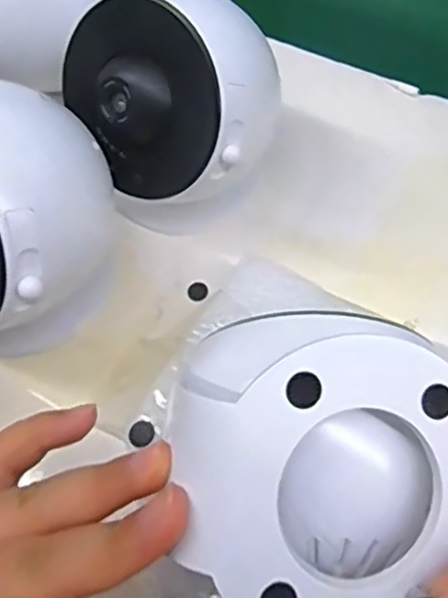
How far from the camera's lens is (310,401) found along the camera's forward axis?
18.9 centimetres

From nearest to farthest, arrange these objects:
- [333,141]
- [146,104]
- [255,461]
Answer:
1. [255,461]
2. [146,104]
3. [333,141]

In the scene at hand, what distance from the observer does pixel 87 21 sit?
307mm

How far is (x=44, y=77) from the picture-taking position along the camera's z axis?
34.9 centimetres

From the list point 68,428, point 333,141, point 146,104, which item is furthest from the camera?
point 333,141

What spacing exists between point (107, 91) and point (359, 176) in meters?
0.152

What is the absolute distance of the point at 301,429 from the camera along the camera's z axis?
0.189m

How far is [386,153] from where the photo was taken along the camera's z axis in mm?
376

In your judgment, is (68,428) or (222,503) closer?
(222,503)

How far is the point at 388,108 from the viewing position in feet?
1.283

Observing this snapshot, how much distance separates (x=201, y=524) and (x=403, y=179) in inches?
9.58

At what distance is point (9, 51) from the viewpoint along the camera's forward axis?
340 mm

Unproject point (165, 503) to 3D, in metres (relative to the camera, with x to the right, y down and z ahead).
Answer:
(-0.014, 0.052, 0.191)

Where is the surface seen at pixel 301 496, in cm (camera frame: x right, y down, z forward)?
(2.4, 5.6, 20.7)

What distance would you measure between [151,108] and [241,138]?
0.044 m

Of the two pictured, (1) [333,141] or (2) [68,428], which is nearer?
(2) [68,428]

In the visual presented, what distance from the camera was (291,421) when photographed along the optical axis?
0.189m

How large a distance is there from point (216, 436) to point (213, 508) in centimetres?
1.8

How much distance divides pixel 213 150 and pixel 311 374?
139 millimetres

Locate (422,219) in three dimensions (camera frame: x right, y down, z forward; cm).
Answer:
(11.3, -4.5, 35.9)

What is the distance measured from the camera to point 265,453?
7.48 inches

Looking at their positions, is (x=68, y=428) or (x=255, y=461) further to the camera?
(x=68, y=428)

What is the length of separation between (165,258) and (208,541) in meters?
0.192
